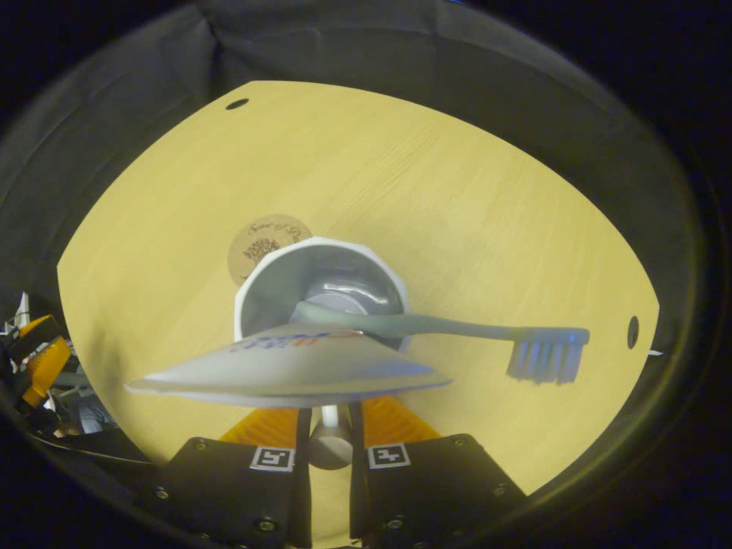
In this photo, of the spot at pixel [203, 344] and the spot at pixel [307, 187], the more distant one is the spot at pixel [307, 187].
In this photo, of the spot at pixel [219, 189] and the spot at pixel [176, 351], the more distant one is the spot at pixel [219, 189].
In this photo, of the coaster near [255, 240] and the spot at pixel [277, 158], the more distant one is the spot at pixel [277, 158].
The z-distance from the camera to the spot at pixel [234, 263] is 22.9 cm.
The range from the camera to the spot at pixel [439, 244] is 23.6 cm.
